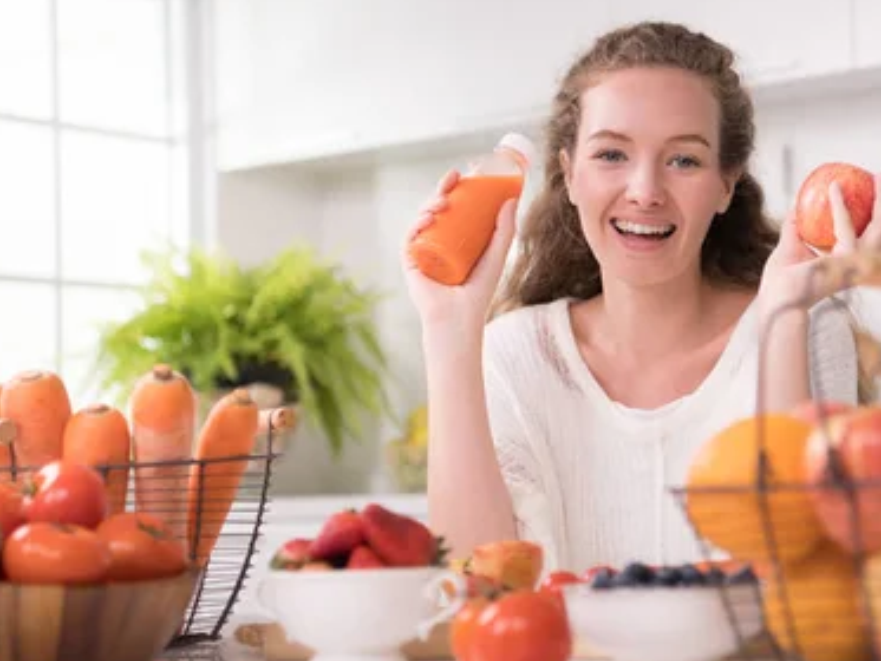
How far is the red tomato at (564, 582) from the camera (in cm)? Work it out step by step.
Opposite edges: (541, 588), (582, 575)
Actual size ≈ 3.3 cm
Size in pixels = sqrt((582 - 541)^2 + (588 - 575)^2) = 43 px
Focal length ≈ 1760 px
Distance from the camera = focal length * actual size / size in pixels = 1760 * 3.3 / 43 = 135.1 cm
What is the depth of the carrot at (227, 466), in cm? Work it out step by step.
Opposite edges: (246, 391), (187, 548)
Actual size ≈ 14.2 cm
Size in pixels = sqrt((246 - 187)^2 + (548 - 391)^2) = 168 px
Distance from the camera = focal length * actual size / size in pixels = 1760 * 14.2 / 168 = 148.8 cm
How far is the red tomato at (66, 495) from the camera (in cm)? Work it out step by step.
Opposite edges: (26, 499), (108, 499)
Actual size ≈ 6.1 cm
Size in pixels = 108 - 26 = 82 px
Distance from the camera = focal length * actual size / size in pixels = 1760 * 6.1 / 82 = 130.9 cm
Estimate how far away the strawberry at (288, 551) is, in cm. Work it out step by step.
Opposite edges: (270, 559), (311, 559)
Actual size ≈ 2.9 cm
Size in pixels = 311 - 270 = 41 px
Distance from the camera = focal length * actual size / size in pixels = 1760 * 2.9 / 41 = 124.5 cm
